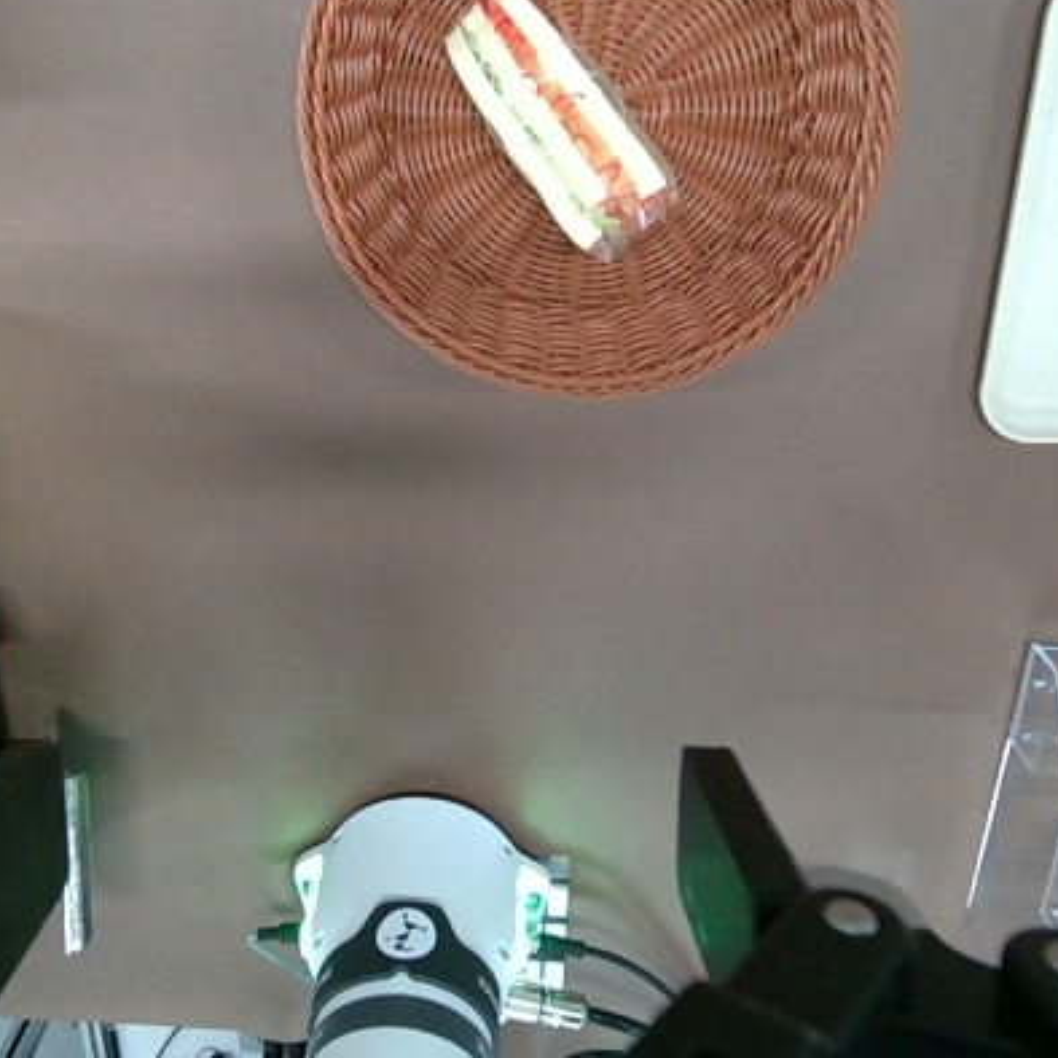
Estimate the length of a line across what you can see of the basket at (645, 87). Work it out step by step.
True size ≈ 28.8 cm
Opposite edges: (302, 87), (898, 87)
Size in pixels = 898 - 302 = 596 px
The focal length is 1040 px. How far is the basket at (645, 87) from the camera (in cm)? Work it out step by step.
Distance from the camera = focal length · true size / size in pixels = 1040 · 28.8 / 596 = 50.3 cm
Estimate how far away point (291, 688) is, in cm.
72.3
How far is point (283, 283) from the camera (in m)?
0.612
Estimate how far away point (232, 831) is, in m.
0.777
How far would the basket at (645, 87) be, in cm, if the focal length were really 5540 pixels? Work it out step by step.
Distance from the camera = focal length · true size / size in pixels = 5540 · 28.8 / 596 = 267.7 cm
